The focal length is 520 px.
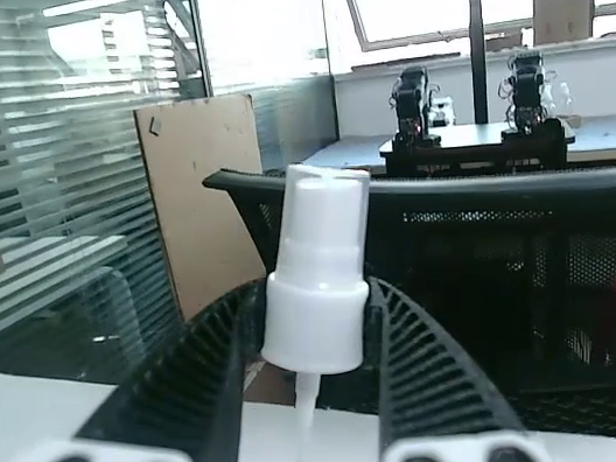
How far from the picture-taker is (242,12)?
5.460 ft

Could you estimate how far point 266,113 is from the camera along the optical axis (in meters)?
1.788

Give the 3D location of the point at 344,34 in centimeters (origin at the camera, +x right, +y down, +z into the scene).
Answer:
(15.6, -83.1, 221.0)

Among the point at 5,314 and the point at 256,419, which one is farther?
the point at 5,314

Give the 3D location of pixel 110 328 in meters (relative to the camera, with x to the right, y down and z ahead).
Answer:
(-0.445, 0.219, 1.206)

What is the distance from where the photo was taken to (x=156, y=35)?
1.350m

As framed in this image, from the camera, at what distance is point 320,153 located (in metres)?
2.078

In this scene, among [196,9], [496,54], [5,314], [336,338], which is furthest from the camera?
[496,54]

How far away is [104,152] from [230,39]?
61.4 centimetres

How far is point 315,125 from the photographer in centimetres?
212.4

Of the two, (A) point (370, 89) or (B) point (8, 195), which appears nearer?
(B) point (8, 195)

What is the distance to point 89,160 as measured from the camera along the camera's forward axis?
116.6 cm

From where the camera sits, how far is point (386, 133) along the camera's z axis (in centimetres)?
219.9

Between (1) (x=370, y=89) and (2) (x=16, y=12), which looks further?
(1) (x=370, y=89)

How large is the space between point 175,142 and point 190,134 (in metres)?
0.065

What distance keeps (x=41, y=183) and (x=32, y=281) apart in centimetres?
19.5

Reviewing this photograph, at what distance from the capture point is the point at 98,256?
1.185 meters

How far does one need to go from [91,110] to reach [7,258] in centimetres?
36.9

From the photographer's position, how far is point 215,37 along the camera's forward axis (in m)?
1.537

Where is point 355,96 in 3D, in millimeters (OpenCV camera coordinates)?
(199, -568, 2201)

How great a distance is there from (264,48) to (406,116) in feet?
2.765

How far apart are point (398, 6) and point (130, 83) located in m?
1.282

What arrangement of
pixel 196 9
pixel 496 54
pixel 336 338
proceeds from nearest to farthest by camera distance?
pixel 336 338 → pixel 196 9 → pixel 496 54
